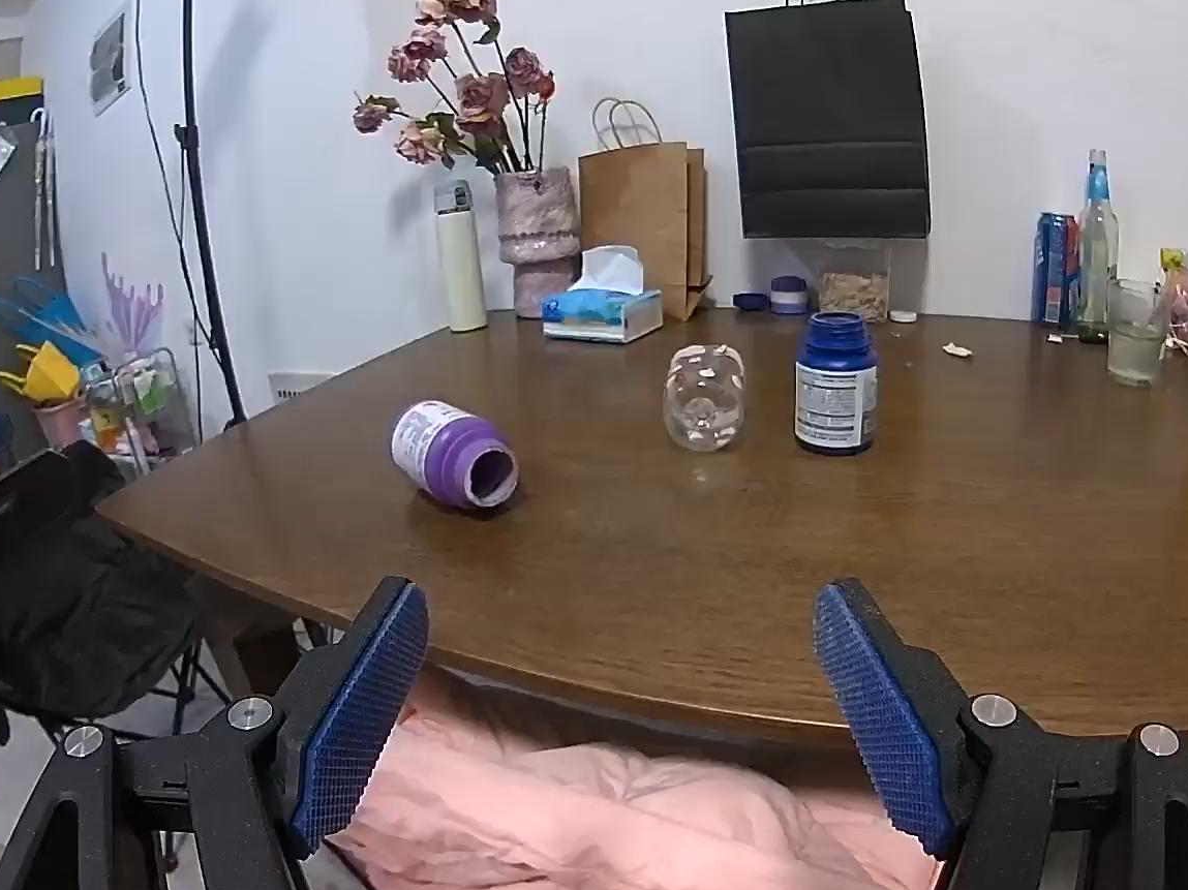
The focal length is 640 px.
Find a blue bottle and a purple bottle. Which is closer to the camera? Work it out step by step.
Blue bottle: pixel (834, 384), depth: about 44.4 cm
Purple bottle: pixel (454, 456), depth: about 39.7 cm
Comparison: 39.7 < 44.4
Closer: purple bottle
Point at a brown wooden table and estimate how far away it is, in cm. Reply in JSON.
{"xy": [941, 538], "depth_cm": 34.3}
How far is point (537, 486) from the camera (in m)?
0.460
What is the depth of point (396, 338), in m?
1.306
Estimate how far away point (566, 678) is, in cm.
27.3
